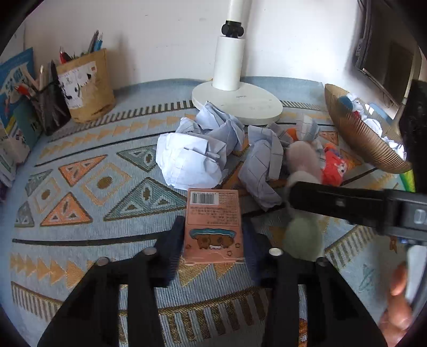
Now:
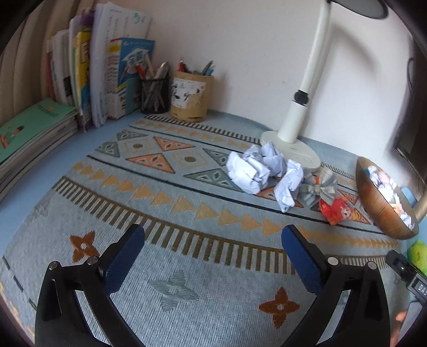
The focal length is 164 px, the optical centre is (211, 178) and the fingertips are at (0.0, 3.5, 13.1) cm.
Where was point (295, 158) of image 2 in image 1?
[249, 110]
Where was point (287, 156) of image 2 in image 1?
[239, 115]
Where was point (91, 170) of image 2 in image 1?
[22, 261]
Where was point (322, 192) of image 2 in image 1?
[309, 154]
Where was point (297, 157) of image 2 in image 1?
[251, 107]
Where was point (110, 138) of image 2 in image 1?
[21, 199]
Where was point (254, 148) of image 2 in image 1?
[188, 123]
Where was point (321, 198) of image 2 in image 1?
[309, 161]
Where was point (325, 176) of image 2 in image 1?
[303, 127]
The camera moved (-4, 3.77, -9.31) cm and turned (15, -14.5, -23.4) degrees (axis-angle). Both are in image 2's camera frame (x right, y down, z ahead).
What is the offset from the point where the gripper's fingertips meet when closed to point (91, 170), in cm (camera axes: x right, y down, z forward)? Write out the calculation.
In image 1: (22, 261)
Lens distortion: large, but it has little effect on this depth
Corrected for the turn = (22, 261) rotated by (-15, 14.5, 23.4) degrees = (65, 225)
Shift in y = 225 - 170 = 55 px
Pixels from centre = 225 - 178 = 47 px
Depth = (focal length * move down - pixels from centre * move ahead) / shift = (164 * 3.77 - 47 * (-9.31)) / 55 = (618.28 - (-437.57)) / 55 = 1055.85 / 55 = 19.2 cm
Right of the camera ~ -17.4 cm
Down from the camera ~ -1.1 cm
Offset = (right, down, depth) - fingertips = (-17.4, -1.1, 19.2) - (0.0, 3.5, 13.1) = (-17.4, -4.6, 6.1) cm
If I closed now, would that point be between the fingertips? no
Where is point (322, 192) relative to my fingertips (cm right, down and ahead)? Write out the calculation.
In image 1: (309, 154)
Lens distortion: large, but it has little effect on this depth
Corrected for the turn = (309, 154) rotated by (-15, 14.5, 23.4) degrees = (373, 257)
Shift in y = 257 - 192 = 65 px
Pixels from centre = 257 - 178 = 79 px
Depth = (focal length * move down - pixels from centre * move ahead) / shift = (164 * 3.77 - 79 * (-9.31)) / 65 = (618.28 - (-735.49)) / 65 = 1353.77 / 65 = 20.8 cm
Right of the camera ~ 16.8 cm
Down from the camera ~ 2.2 cm
Offset = (right, down, depth) - fingertips = (16.8, 2.2, 20.8) - (0.0, 3.5, 13.1) = (16.8, -1.3, 7.7) cm
If I closed now, would that point be between the fingertips? no
